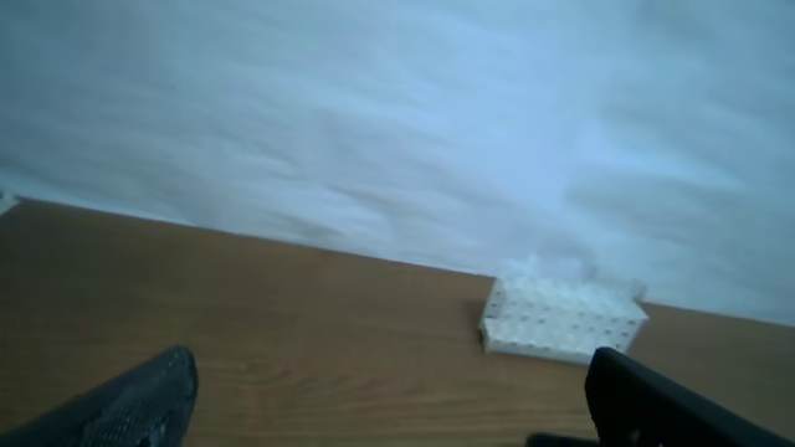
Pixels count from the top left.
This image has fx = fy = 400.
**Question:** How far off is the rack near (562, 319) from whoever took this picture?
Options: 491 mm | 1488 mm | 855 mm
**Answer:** 491 mm

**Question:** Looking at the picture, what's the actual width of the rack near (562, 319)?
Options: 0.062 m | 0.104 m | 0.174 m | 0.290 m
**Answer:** 0.104 m

